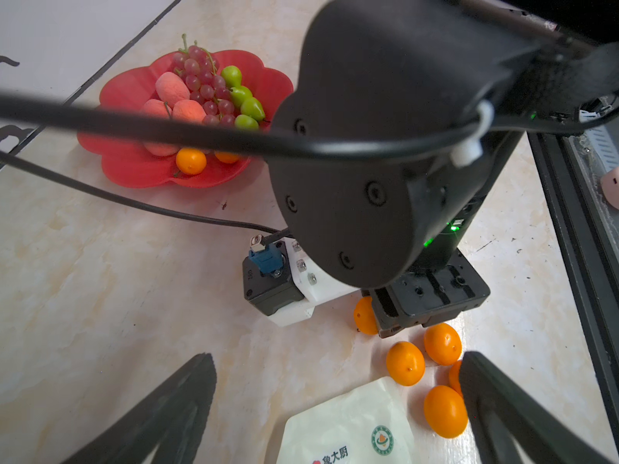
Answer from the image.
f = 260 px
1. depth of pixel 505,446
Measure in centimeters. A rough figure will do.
7
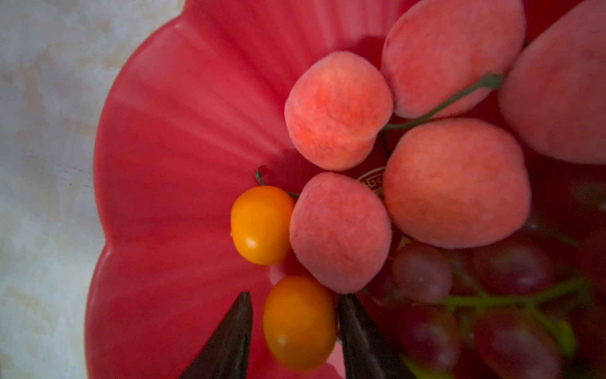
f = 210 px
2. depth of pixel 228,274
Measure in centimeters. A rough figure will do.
11
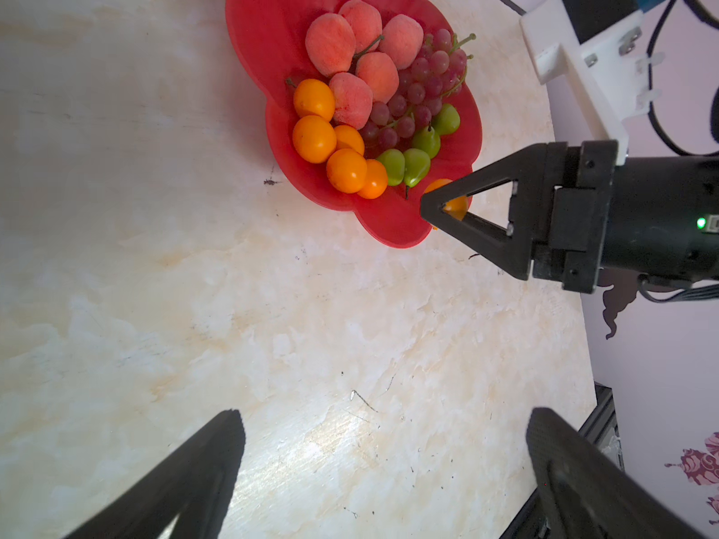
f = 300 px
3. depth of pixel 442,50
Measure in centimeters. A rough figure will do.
27
